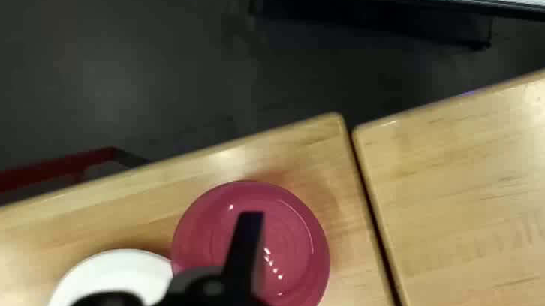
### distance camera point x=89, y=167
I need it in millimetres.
Looks like 1352 millimetres.

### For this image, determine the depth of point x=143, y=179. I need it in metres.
0.465 metres from the camera.

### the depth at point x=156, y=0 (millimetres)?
Depth: 1507 millimetres.

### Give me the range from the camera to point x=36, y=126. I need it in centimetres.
Point x=36, y=126 sits about 158.1 centimetres away.

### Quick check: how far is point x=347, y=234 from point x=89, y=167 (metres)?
I get 1.039 metres.

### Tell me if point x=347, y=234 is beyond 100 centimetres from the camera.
no

